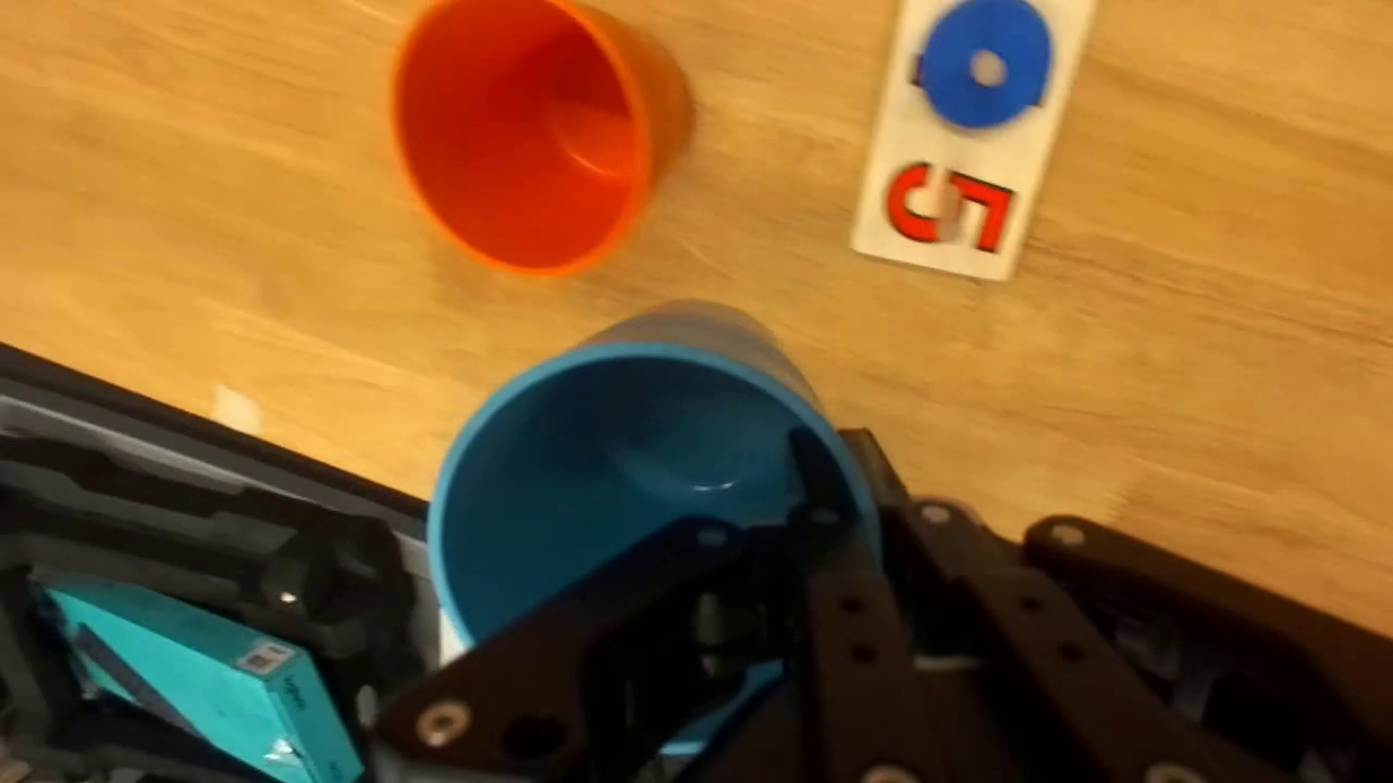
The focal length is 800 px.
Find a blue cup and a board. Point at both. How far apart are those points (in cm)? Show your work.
Blue cup: pixel (631, 438), depth ≈ 21.0 cm
Board: pixel (984, 52), depth ≈ 23.9 cm
Gap in the image plane ≈ 15.4 cm
Depth gap = 23.9 - 21.0 = 2.9 cm
Straight-line distance = sqrt(gap in the image plane^2 + depth gap^2) = sqrt(15.4^2 + 2.9^2) = 15.7 cm
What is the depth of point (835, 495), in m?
0.135
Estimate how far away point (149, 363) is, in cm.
40.7
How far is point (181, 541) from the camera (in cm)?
82.5
